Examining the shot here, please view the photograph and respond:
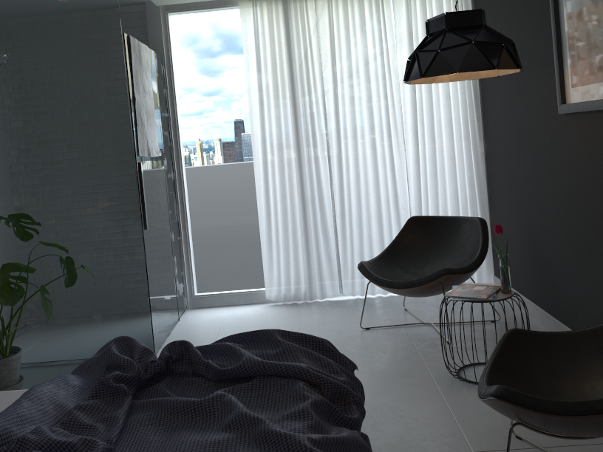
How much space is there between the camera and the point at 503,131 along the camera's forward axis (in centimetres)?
470

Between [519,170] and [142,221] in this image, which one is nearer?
[142,221]

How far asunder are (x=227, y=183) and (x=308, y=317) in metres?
1.30

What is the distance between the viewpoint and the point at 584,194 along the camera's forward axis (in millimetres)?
3460

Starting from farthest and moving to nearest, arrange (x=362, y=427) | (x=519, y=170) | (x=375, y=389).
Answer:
(x=519, y=170), (x=375, y=389), (x=362, y=427)

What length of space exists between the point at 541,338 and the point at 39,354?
123 inches

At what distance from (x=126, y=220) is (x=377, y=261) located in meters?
1.75

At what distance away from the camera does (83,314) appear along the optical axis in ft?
14.0

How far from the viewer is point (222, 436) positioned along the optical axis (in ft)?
5.94

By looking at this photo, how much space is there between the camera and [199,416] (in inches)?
76.8

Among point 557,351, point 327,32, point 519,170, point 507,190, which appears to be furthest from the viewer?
point 327,32

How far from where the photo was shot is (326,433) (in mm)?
1847

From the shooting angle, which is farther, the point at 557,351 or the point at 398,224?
the point at 398,224

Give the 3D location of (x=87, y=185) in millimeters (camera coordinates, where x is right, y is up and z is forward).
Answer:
(-1377, 263, 4140)

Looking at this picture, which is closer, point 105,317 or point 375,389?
point 375,389

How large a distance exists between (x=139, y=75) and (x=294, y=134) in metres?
1.41

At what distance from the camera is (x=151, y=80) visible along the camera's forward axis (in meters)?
4.68

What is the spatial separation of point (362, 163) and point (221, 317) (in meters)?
1.65

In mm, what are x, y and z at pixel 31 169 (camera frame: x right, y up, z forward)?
(-1743, 363, 4128)

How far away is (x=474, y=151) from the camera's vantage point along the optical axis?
524 cm

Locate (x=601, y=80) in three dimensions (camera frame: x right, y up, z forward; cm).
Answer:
(142, 69, 310)

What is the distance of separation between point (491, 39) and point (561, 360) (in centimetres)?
150

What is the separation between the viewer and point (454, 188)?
5239 mm
